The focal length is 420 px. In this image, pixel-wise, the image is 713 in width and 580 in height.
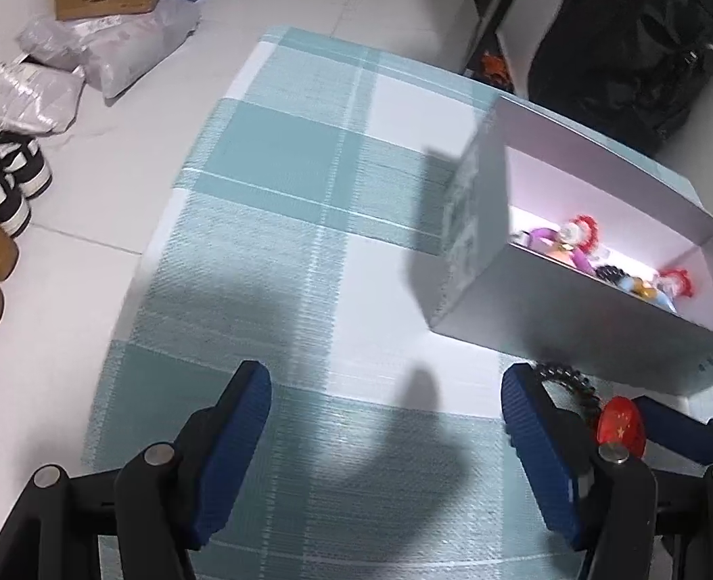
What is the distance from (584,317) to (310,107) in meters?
0.180

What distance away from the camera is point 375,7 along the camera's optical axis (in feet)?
4.087

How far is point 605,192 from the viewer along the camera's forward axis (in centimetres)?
19.9

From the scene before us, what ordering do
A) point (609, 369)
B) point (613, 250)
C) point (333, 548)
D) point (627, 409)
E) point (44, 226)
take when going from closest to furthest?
point (333, 548), point (627, 409), point (609, 369), point (613, 250), point (44, 226)

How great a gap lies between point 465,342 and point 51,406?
0.579 meters

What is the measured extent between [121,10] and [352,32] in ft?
2.290

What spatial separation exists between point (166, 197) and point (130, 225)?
83 millimetres

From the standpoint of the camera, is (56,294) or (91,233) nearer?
(56,294)

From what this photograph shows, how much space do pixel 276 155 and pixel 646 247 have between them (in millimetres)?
232

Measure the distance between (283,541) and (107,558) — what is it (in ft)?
0.200

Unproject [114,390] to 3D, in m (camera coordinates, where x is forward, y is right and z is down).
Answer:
(0.125, -0.084, 0.035)

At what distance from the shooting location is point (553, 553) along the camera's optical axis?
0.131 m

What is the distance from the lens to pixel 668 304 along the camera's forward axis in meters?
0.196

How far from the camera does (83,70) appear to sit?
68.7 centimetres

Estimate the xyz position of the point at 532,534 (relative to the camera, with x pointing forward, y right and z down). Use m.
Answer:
(0.134, 0.067, 0.099)

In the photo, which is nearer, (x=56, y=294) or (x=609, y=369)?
(x=609, y=369)

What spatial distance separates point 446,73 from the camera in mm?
289

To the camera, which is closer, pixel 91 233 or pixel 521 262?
pixel 521 262

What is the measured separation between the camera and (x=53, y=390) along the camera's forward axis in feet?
1.538

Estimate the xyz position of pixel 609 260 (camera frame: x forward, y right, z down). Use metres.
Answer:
(0.224, 0.156, -0.017)

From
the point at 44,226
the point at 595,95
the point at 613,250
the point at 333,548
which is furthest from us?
the point at 44,226

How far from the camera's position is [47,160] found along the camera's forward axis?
2.046 feet

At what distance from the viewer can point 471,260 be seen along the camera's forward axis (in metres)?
0.148
